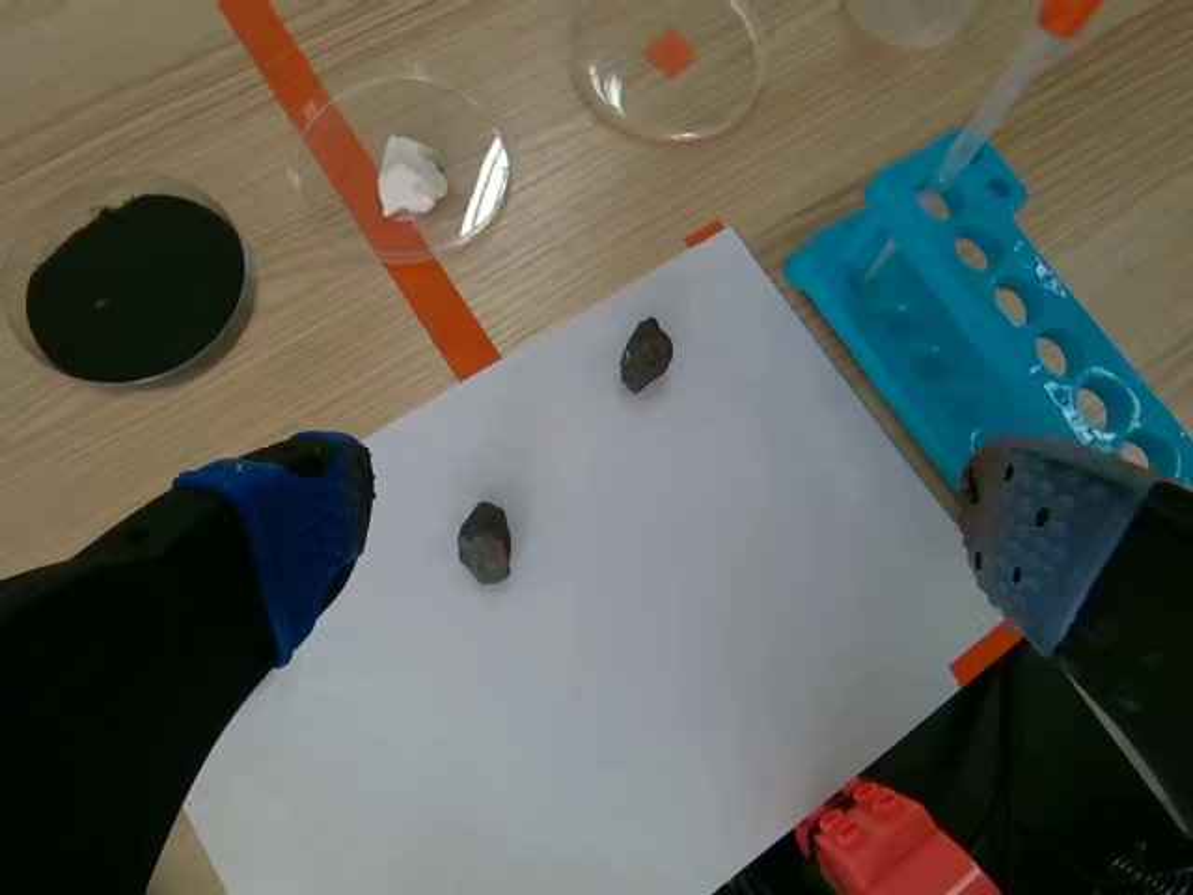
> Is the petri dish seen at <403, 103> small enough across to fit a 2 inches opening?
No
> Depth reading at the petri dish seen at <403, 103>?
About 12.6 inches from the camera.
